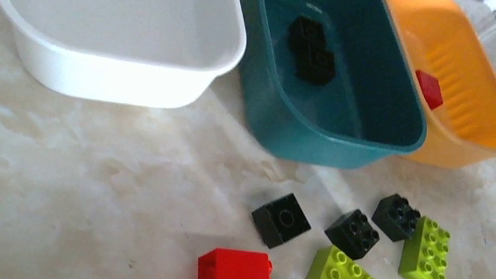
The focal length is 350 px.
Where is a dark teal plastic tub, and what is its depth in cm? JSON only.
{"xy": [357, 119], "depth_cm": 36.5}
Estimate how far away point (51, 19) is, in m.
0.27
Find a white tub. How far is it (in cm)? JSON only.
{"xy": [142, 33], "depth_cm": 29.9}
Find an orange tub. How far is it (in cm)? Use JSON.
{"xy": [442, 46], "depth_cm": 46.7}
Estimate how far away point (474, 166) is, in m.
0.44
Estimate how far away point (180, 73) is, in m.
0.22
